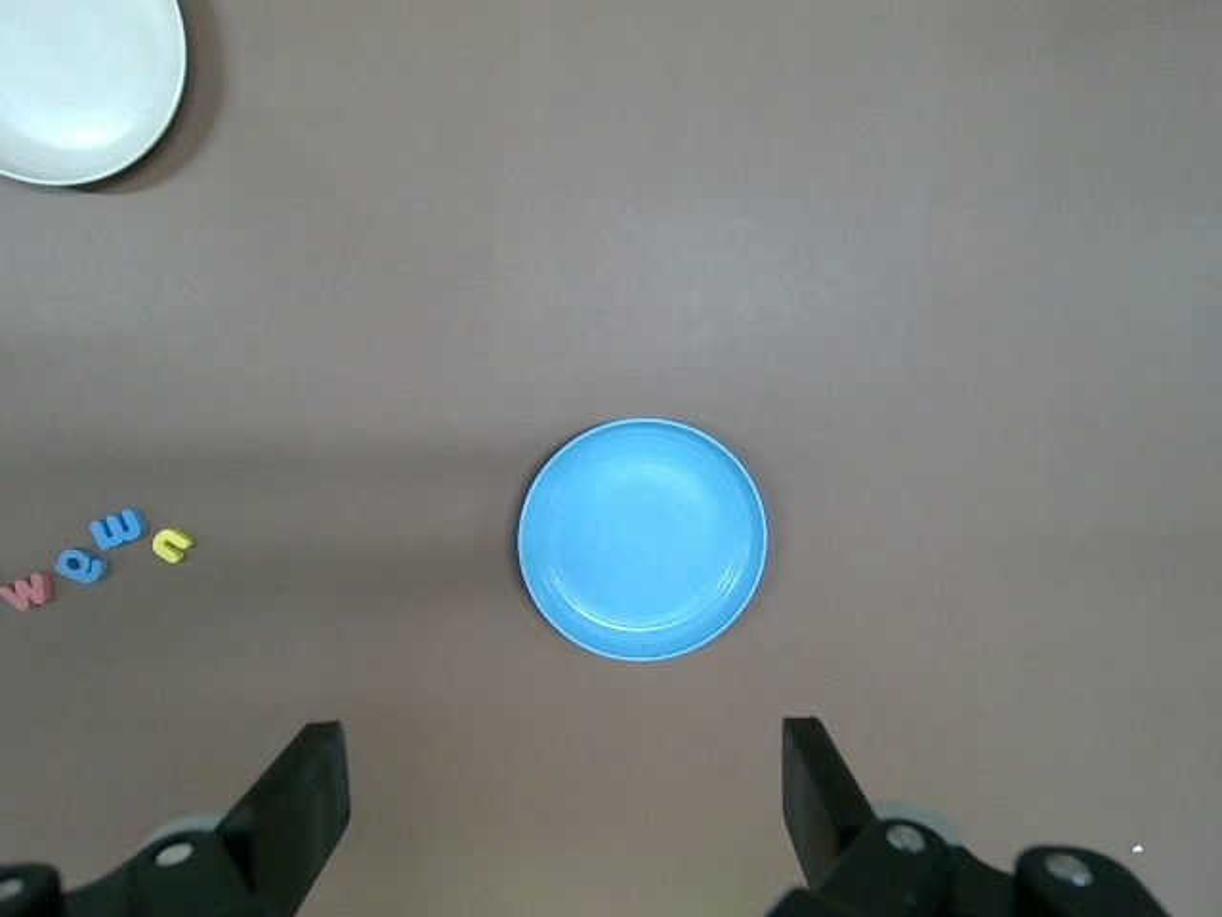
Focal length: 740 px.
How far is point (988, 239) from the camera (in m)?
0.586
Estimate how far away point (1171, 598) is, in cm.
63.8
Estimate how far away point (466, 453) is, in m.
0.593
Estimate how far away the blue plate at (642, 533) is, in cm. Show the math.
Actual size ≈ 19.5 cm
Edges: (555, 626), (728, 453)
Apparent size = √((728 - 555)² + (626 - 453)²) = 245 px
Distance = focal length × actual size / apparent size = 740 × 19.5 / 245 = 58.9 cm
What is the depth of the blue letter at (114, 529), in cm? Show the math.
Actual size ≈ 4.3 cm
Edges: (93, 538), (143, 519)
Apparent size = √((143 - 93)² + (538 - 519)²) = 53 px
Distance = focal length × actual size / apparent size = 740 × 4.3 / 53 = 60.0 cm
